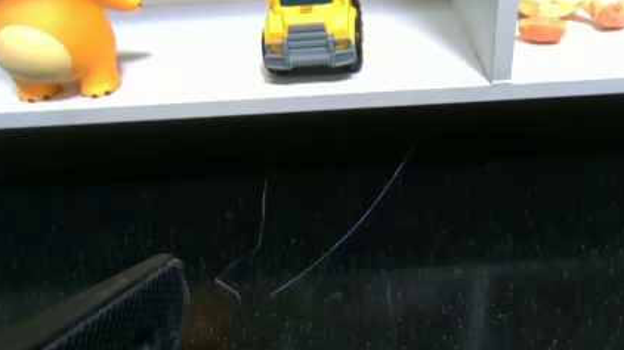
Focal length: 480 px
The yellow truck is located 22.4 cm from the end effector's fingertips.
